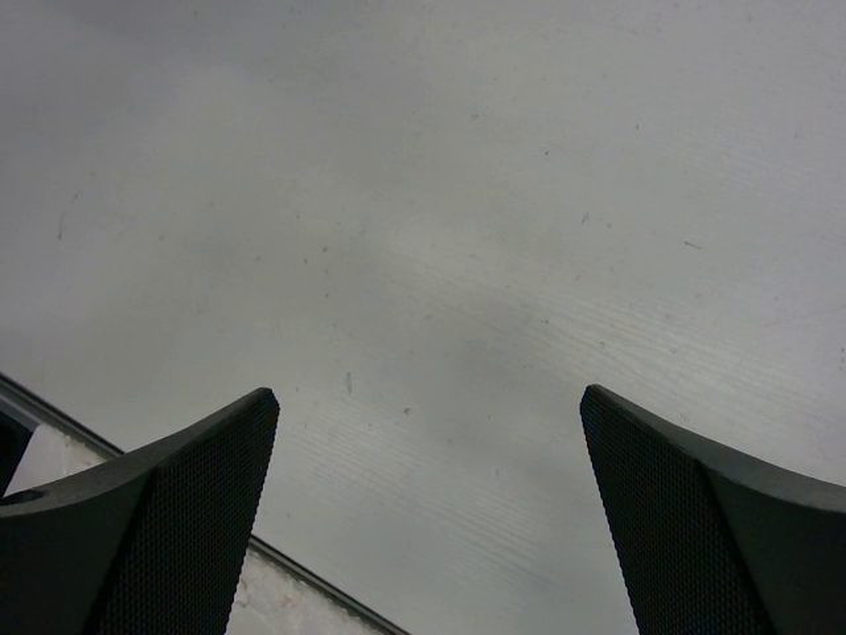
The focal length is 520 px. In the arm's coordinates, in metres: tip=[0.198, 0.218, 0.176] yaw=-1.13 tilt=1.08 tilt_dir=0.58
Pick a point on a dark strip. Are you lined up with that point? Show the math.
Dark strip: pixel (19, 402)
Spot straight below the gripper: (502, 407)
Offset right in the image: about -0.364 m
Offset up in the image: about 0.005 m
Image right, in the arm's axes = (cos(yaw), sin(yaw)) = (cos(-1.13), sin(-1.13)) = (0.427, -0.904)
Image up, in the arm's axes = (-sin(yaw), cos(yaw)) = (0.904, 0.427)
Move = offset right * image right + offset up * image up = -0.364 * (0.427, -0.904) + 0.005 * (0.904, 0.427) = (-0.151, 0.331) m
Goal = tip + move = (0.198, 0.218) + (-0.151, 0.331) = (0.047, 0.549) m
Distance to move = sqrt((-0.151)^2 + 0.331^2) = 0.364 m
Lined up (within 0.02 m)? 0.364 >= 0.02, so no
